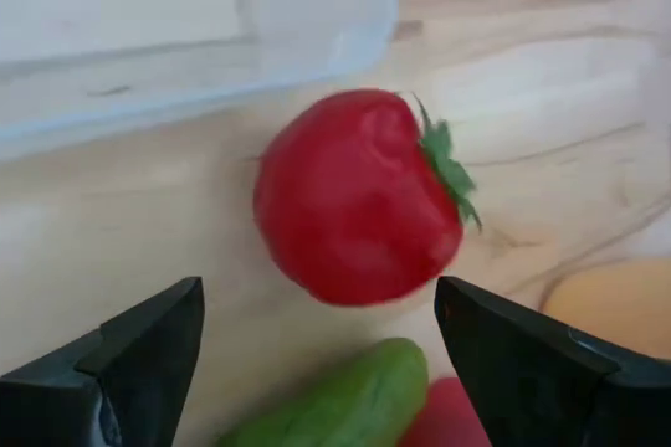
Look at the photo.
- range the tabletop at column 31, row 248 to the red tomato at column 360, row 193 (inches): 4.1
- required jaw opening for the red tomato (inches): 2.3
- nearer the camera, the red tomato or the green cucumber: red tomato
